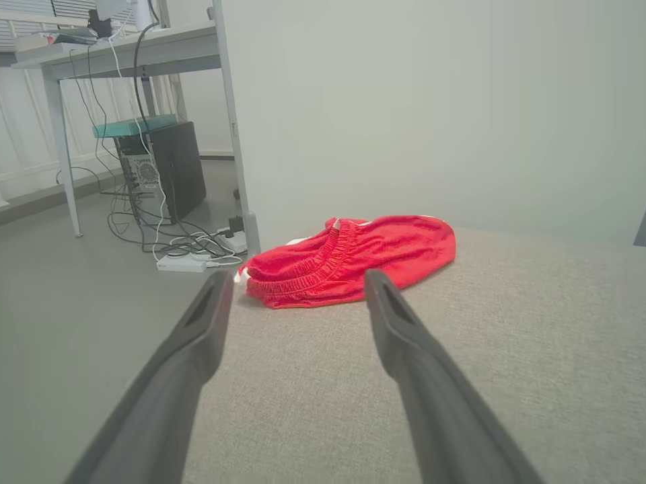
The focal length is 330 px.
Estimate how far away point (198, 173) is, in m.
2.008
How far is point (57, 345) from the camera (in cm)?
92.8
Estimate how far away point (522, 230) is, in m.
0.751
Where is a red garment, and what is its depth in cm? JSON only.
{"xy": [305, 274], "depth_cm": 36.9}
